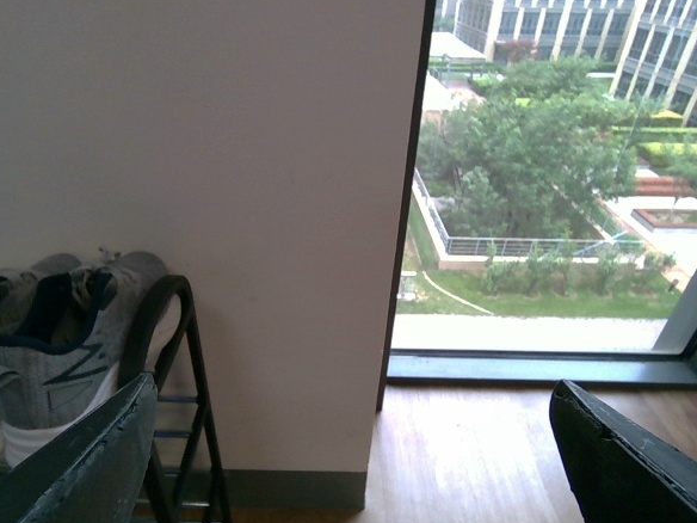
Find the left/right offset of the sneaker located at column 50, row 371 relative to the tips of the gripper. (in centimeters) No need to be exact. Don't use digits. left by twenty centimetres
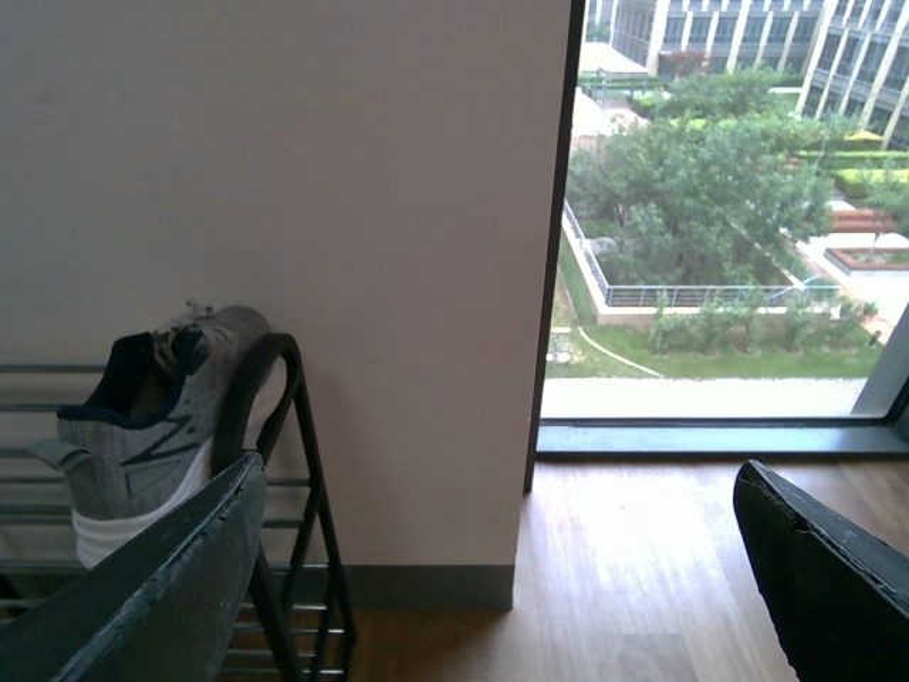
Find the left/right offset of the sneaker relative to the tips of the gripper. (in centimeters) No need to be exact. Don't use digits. left by twenty centimetres
